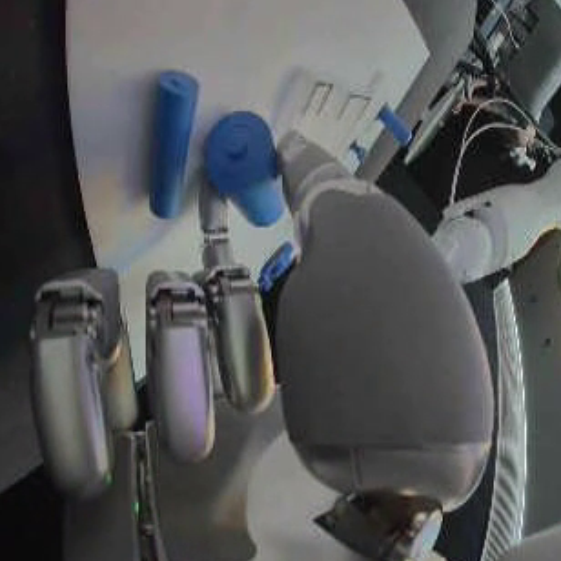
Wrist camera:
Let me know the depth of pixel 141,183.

Looking through the camera, pixel 141,183 is about 92 mm away.

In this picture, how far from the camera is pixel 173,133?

The range from the camera to pixel 173,133 is 69 mm.

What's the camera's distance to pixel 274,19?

The depth of pixel 274,19 is 80 mm.

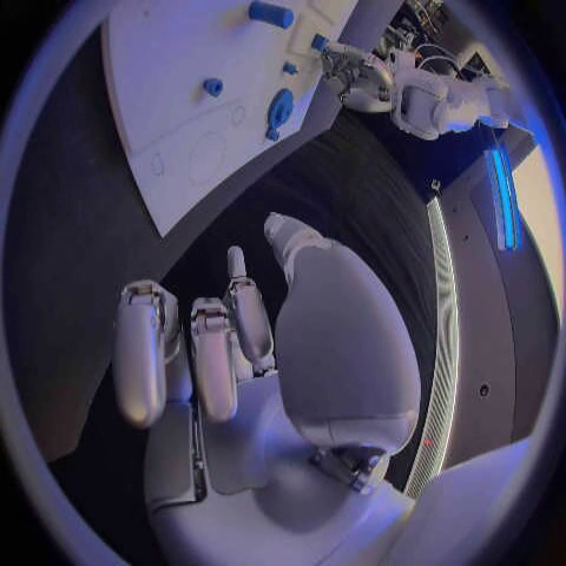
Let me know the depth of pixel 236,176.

Looking through the camera, pixel 236,176 is about 280 mm away.

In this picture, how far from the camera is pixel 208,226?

The range from the camera to pixel 208,226 is 302 mm.

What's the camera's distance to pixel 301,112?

The depth of pixel 301,112 is 295 mm.

